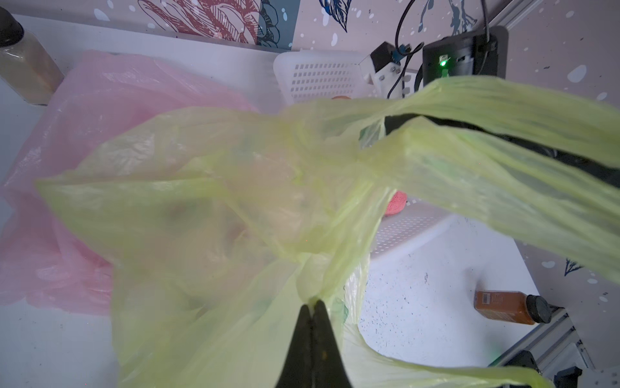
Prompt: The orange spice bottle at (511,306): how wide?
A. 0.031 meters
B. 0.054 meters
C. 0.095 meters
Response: B. 0.054 meters

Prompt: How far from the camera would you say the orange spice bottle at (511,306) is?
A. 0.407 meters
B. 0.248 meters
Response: A. 0.407 meters

